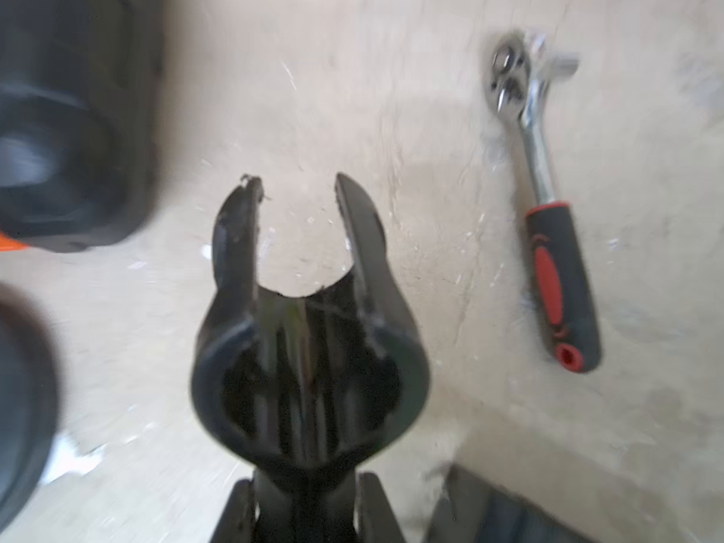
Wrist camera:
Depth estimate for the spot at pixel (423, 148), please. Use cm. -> 21.7 cm
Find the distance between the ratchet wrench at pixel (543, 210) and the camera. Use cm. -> 19.3 cm
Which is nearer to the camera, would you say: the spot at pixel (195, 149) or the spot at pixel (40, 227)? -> The spot at pixel (40, 227)
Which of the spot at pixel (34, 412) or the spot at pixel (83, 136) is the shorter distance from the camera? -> The spot at pixel (83, 136)
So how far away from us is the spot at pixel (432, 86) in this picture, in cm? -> 22.8 cm
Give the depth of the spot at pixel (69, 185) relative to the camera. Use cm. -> 13.2 cm
